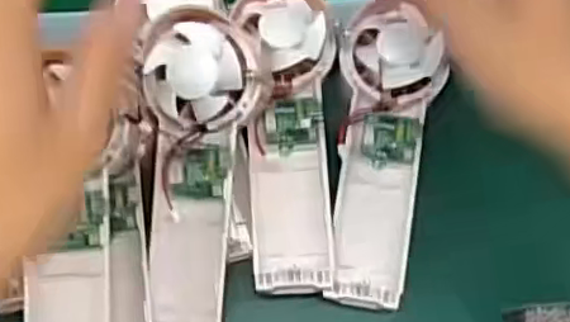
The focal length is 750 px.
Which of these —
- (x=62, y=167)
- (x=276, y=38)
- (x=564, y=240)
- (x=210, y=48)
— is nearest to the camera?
(x=62, y=167)

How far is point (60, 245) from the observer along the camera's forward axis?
1.181ft

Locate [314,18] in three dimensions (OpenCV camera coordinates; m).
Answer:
(0.017, -0.081, 0.428)

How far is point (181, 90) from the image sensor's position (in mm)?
377

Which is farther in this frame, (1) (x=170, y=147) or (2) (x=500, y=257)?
(2) (x=500, y=257)

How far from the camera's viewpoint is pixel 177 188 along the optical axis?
38.9cm

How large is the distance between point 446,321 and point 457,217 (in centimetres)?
7.2

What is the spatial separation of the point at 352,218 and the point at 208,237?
10.0 centimetres

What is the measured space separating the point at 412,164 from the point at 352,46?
7.8 centimetres

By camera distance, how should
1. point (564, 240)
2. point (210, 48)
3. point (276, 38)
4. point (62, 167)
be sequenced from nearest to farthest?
point (62, 167) → point (210, 48) → point (276, 38) → point (564, 240)

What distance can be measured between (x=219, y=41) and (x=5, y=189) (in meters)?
0.169

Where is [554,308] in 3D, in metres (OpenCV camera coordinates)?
(0.146, 0.080, 0.408)

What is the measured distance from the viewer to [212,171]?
38.9 centimetres

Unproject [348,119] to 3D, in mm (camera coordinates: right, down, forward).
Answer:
(36, -23, 427)

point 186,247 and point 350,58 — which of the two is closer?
point 186,247

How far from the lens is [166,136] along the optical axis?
39.2 centimetres

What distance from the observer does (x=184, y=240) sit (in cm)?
39.2

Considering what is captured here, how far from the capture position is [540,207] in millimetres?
488

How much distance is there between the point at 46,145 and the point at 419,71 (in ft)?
0.805

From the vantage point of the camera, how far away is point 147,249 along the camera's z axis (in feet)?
1.308

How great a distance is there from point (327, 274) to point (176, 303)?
8.1 cm

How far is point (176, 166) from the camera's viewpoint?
0.390m

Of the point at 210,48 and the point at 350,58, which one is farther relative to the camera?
the point at 350,58
